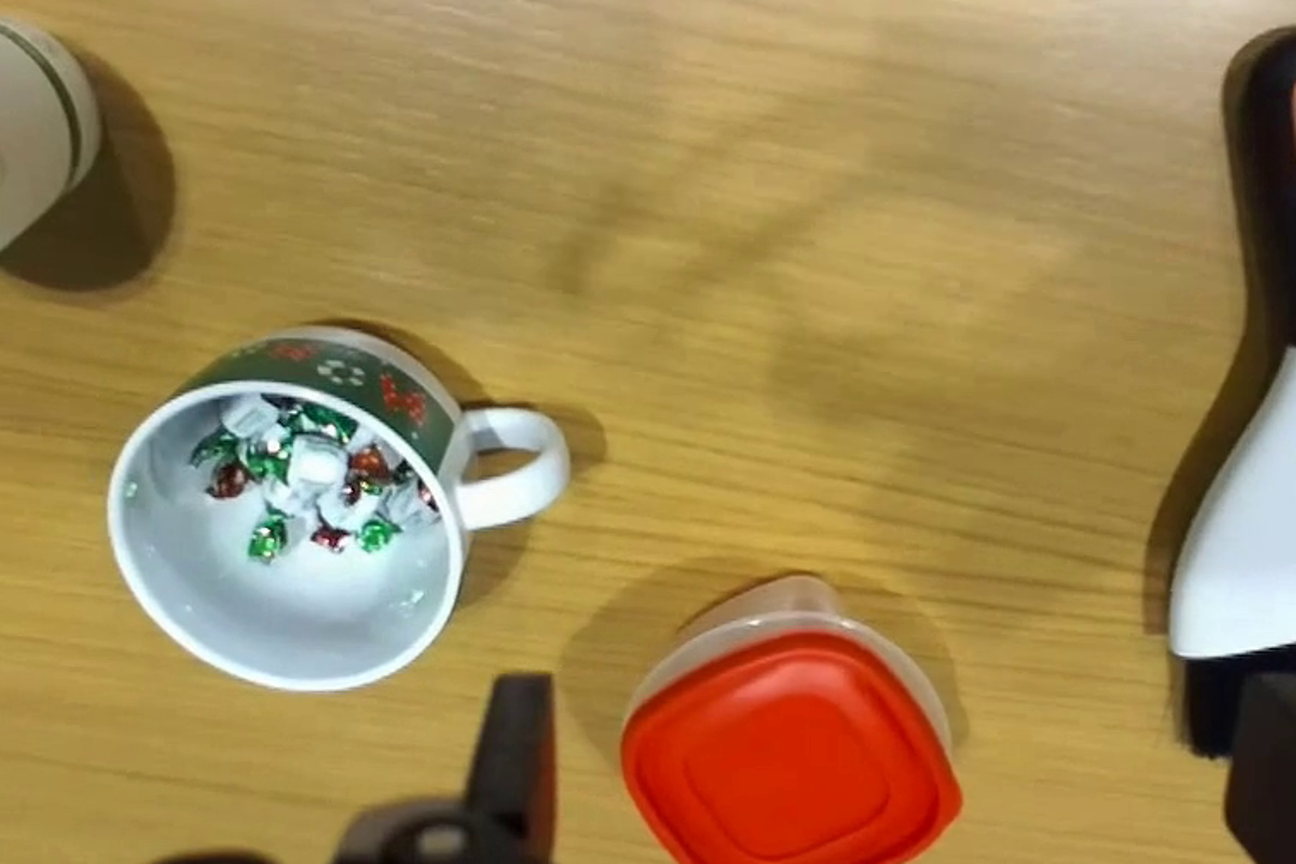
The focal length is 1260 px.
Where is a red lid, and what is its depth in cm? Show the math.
Location: (791, 768)
Edges: (659, 836), (918, 706)
Size in pixels = √((918 − 659)² + (836 − 706)²) = 290 px
Physical size ≈ 11.3 cm
Distance from the camera = focal length × physical size ÷ size in pixels = 1260 × 11.3 ÷ 290 = 49.1 cm
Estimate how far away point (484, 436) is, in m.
0.479
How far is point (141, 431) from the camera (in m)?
0.407
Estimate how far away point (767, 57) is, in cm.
42.6
